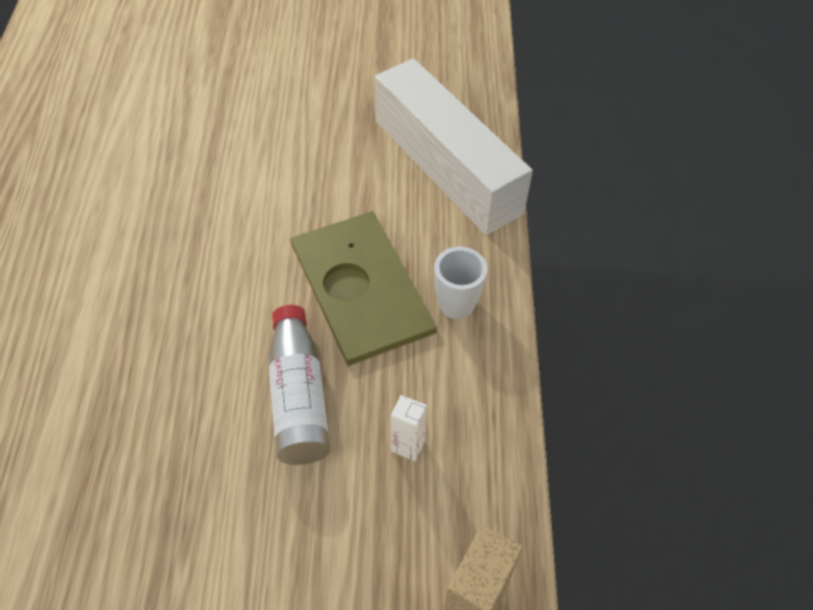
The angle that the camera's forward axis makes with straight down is 34 degrees.
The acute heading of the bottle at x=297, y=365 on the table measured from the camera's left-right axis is 81 degrees.
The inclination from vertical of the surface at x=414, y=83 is 90 degrees.
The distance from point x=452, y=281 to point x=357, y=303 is 90 millimeters.
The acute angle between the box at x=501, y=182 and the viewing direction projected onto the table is 36 degrees.
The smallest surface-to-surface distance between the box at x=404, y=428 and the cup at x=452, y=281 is 117 millimeters.
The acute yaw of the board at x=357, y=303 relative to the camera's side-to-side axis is 66 degrees.
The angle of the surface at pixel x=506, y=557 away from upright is 90 degrees.
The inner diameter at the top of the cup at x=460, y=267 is 38 millimeters.
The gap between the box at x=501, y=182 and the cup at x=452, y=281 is 66 millimeters.
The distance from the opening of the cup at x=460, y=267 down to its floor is 53 millimeters.
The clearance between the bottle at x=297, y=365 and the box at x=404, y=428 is 50 millimeters.
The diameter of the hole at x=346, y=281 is 44 millimeters.
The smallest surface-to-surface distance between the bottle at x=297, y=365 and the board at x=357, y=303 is 19 millimeters.
